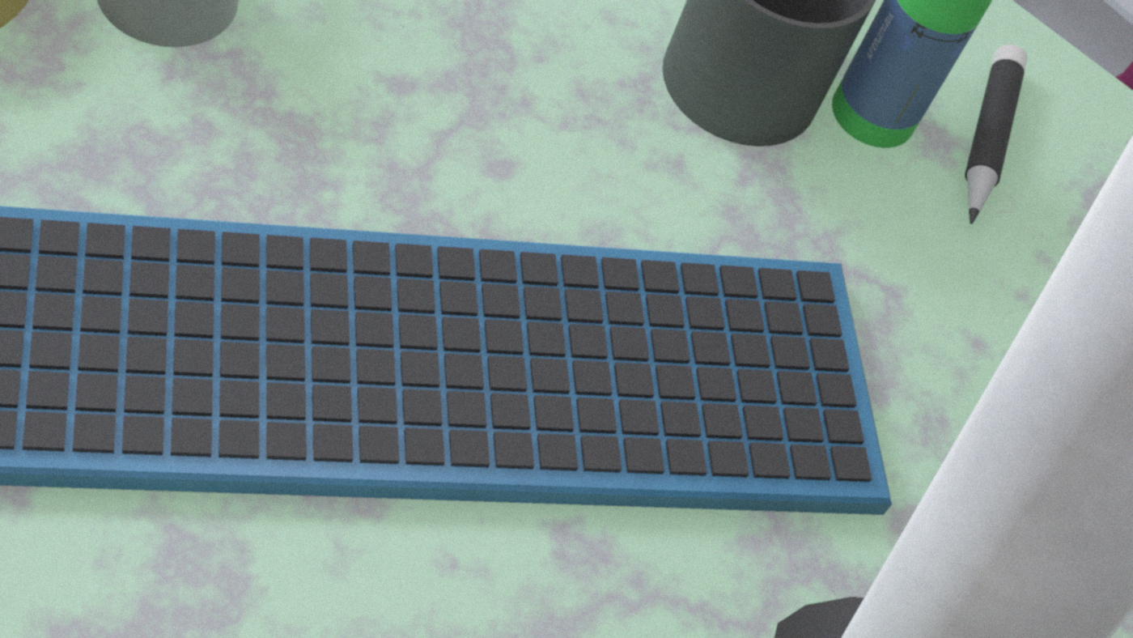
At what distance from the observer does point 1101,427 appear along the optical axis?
0.426 meters

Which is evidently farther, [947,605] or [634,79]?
[634,79]

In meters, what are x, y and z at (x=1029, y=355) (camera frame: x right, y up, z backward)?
(0.110, -0.009, -0.446)

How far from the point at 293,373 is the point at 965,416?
1.033 feet

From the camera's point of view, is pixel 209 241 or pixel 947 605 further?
pixel 209 241

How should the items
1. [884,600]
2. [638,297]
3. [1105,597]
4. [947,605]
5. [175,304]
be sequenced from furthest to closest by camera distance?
[638,297] → [175,304] → [884,600] → [947,605] → [1105,597]

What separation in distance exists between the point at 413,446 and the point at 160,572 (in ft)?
0.374

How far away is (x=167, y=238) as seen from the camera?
0.802 meters

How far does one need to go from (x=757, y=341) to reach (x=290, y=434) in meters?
0.219

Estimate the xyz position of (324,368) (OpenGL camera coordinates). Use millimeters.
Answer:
(-101, -21, -783)

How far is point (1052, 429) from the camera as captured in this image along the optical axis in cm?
44.0

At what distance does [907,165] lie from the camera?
95.4 cm

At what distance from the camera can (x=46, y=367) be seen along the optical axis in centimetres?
75.4

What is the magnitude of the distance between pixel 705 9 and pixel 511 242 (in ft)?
0.499

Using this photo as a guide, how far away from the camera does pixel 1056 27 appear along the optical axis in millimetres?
2424

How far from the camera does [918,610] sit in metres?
0.522

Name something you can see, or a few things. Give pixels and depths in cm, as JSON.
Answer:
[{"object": "marker", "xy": [994, 125], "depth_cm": 96.0}]

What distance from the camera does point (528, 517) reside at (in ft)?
2.578
